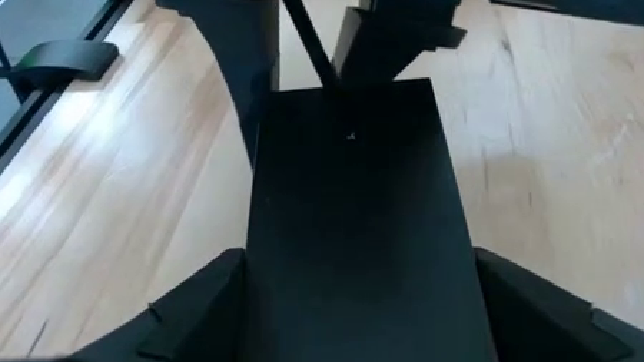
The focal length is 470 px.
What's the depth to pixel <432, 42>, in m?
0.133 metres
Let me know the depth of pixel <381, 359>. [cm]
8.2 centimetres
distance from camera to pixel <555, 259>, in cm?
14.7 centimetres
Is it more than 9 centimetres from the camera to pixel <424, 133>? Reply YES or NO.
YES
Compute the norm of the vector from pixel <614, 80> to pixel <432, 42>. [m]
0.106 metres
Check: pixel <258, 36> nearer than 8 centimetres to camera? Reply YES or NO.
NO
